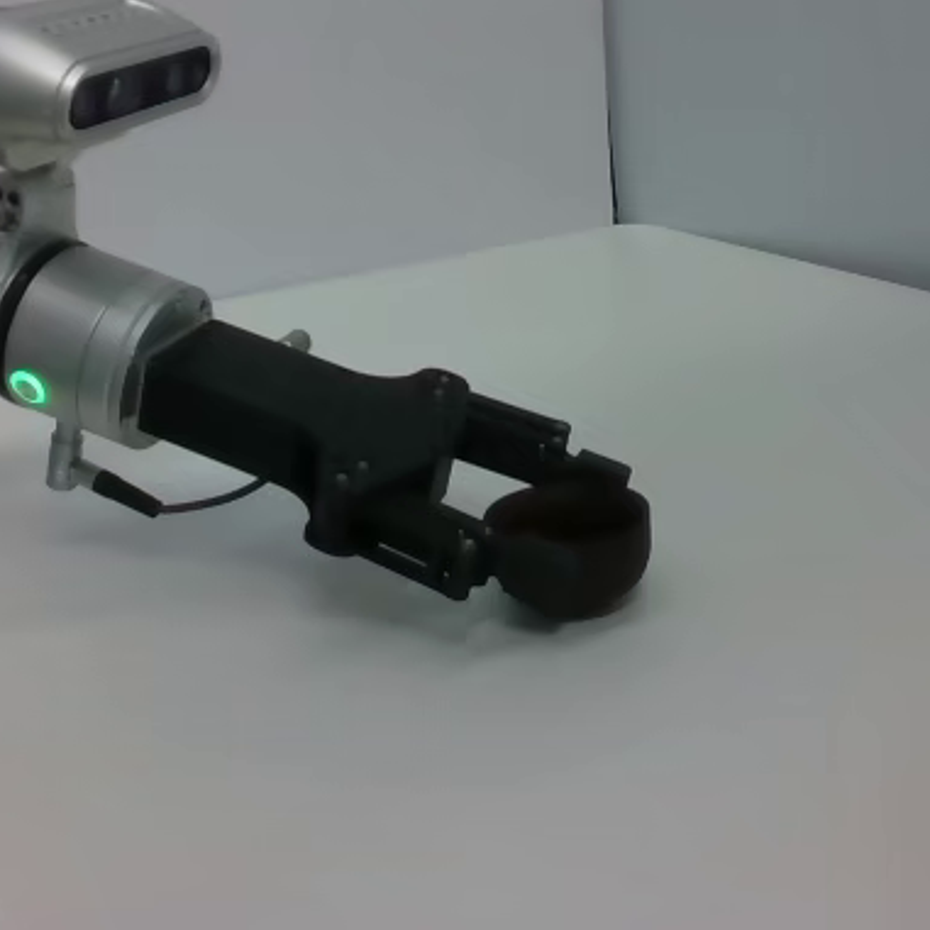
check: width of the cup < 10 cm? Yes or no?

Yes.

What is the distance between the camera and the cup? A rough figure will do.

The cup is at a depth of 42 cm.

